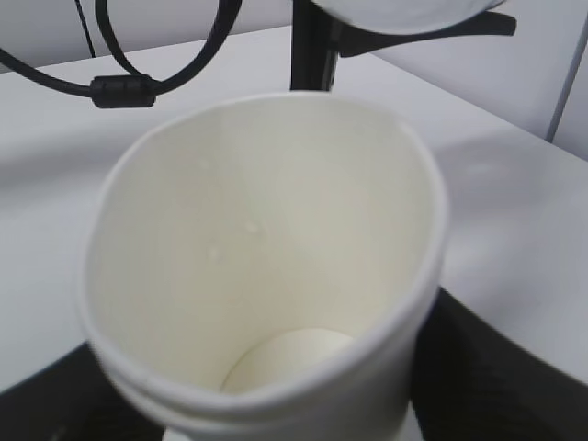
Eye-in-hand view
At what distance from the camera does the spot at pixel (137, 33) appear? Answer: Roughly 0.658 m.
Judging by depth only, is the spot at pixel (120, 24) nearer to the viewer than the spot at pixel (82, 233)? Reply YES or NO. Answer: NO.
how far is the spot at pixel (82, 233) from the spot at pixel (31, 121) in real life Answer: Roughly 0.229 m.
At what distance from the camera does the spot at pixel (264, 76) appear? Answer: Roughly 0.537 m.
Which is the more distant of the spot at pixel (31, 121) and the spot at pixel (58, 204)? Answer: The spot at pixel (31, 121).
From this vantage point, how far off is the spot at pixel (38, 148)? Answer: Roughly 0.419 m.
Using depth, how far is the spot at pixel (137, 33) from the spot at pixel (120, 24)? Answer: Roughly 0.024 m.
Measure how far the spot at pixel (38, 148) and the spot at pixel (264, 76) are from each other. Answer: Roughly 0.253 m.
